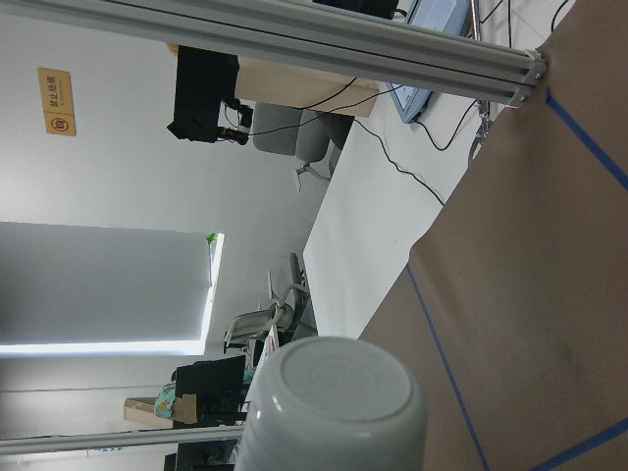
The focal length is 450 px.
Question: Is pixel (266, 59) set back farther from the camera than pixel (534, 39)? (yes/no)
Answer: No

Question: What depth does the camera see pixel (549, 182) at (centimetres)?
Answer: 55.8 cm or so.

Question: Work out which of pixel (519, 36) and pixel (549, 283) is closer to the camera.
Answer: pixel (549, 283)

